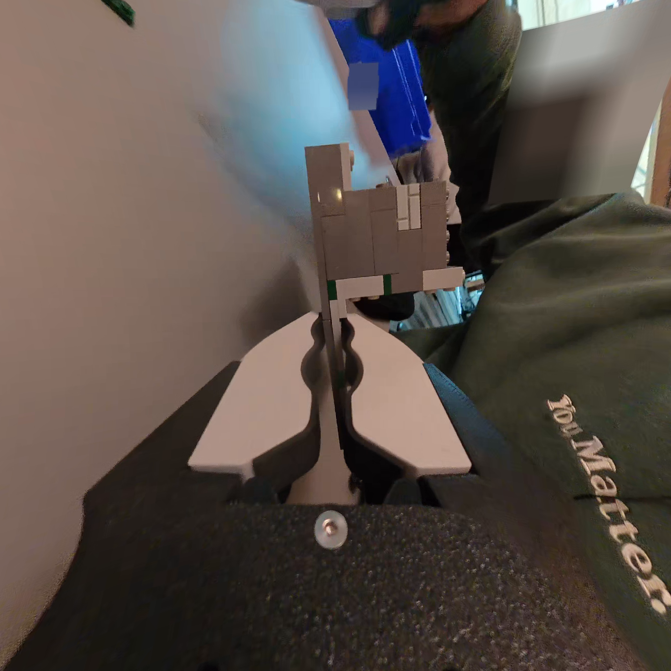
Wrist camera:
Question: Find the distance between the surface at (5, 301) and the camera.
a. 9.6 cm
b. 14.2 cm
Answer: a

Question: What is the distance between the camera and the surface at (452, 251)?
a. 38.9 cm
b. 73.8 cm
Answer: b

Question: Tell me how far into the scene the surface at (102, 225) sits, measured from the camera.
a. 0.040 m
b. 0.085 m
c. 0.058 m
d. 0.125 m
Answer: d

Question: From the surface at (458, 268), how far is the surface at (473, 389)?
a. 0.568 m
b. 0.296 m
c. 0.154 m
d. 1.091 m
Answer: c

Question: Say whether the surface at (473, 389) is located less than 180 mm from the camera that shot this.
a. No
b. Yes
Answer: a

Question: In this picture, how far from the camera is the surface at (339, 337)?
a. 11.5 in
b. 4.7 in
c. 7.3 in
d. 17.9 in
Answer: b

